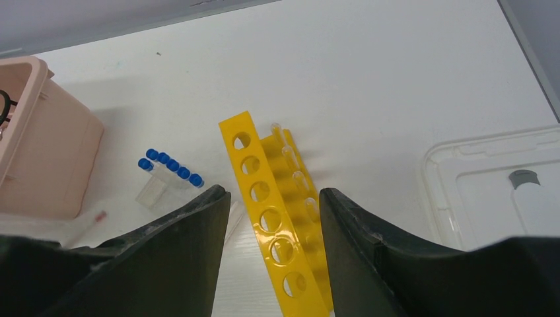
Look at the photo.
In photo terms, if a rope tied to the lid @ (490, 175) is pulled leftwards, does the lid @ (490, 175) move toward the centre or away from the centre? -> toward the centre
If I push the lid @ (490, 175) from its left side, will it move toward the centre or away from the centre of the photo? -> away from the centre
